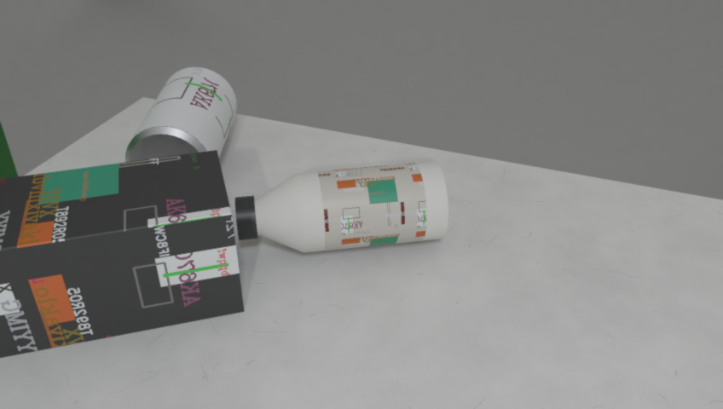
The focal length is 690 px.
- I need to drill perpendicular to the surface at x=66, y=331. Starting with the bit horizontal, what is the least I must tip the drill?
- 0 degrees
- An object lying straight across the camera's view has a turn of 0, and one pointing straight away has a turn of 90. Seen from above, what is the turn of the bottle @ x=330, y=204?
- 10 degrees
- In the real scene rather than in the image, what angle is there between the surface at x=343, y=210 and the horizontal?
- 59 degrees
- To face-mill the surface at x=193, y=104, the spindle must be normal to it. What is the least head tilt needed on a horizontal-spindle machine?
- 66 degrees
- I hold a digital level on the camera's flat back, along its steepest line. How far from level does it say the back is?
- 56 degrees
